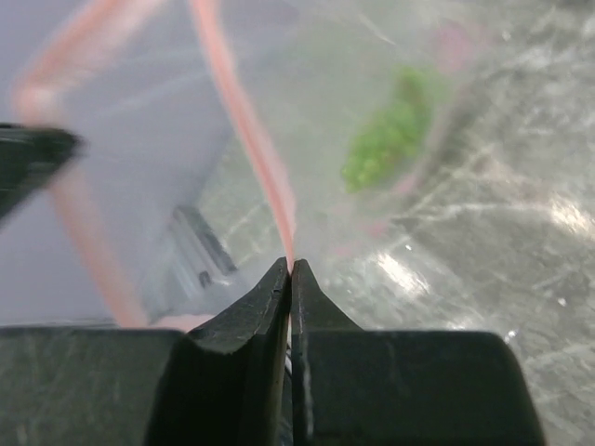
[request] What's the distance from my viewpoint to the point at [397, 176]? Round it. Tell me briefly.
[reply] Looks like 0.41m.
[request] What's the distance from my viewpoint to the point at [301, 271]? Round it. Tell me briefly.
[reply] Looks like 0.12m.
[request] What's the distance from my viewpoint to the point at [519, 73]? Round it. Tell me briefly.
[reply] Looks like 0.34m.
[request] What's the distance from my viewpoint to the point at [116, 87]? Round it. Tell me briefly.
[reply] Looks like 0.54m.
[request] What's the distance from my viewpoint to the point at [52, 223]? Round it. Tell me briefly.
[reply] Looks like 0.58m.
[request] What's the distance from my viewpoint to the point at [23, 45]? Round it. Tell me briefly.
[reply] Looks like 0.44m.
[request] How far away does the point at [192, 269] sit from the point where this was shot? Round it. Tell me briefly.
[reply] 0.64m from the camera.
